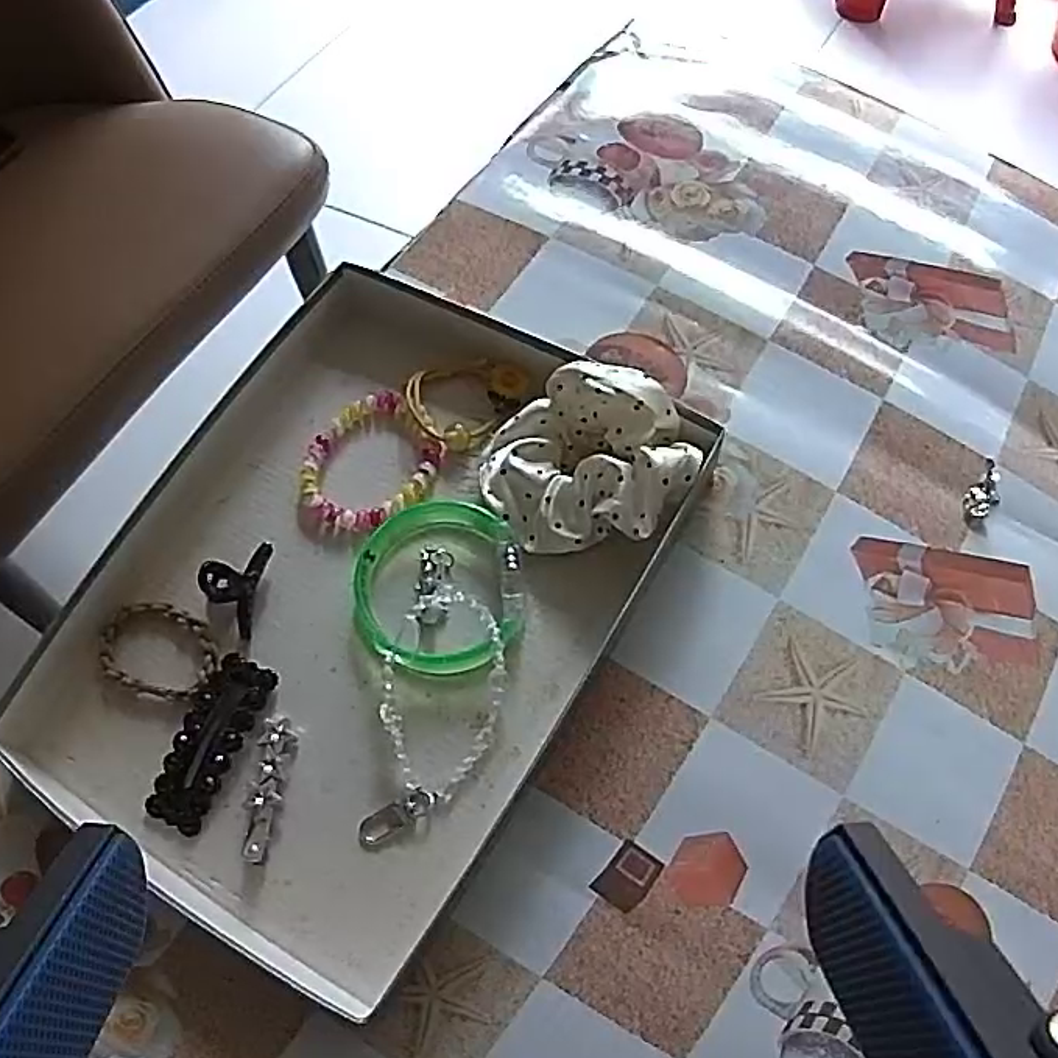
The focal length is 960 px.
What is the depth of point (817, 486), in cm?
43.5
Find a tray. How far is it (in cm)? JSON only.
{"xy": [327, 916], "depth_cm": 37.2}
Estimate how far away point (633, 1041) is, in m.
0.344
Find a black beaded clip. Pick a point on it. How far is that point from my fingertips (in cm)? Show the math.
Where the fingertips would meet: pixel (480, 849), depth ≈ 12.9 cm
Black beaded clip: pixel (225, 705), depth ≈ 40.2 cm
Ahead = object depth − fingertip depth = 40.2 − 12.9 = 27.3 cm
Right of the fingertips ≈ -10.8 cm
Down from the fingertips ≈ 1.5 cm
Distance = √(ahead² + right² + down²) = √(27.3² + (-10.8)² + 1.5²) = 29.4 cm
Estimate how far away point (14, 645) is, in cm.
107.3
